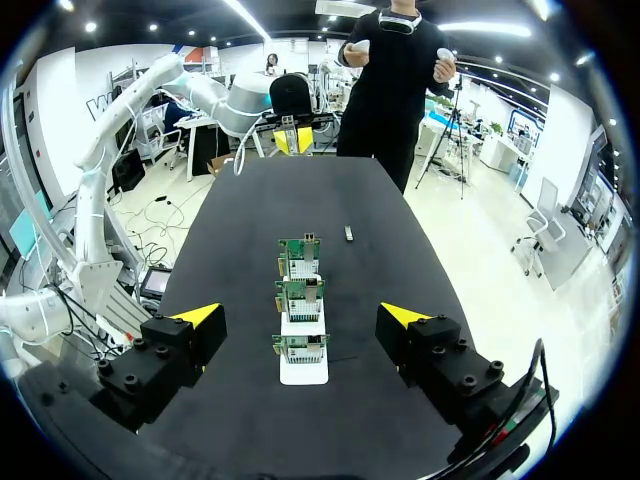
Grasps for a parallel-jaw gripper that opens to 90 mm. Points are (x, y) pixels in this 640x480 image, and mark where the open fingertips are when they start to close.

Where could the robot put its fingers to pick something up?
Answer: [[267, 341], [333, 349]]

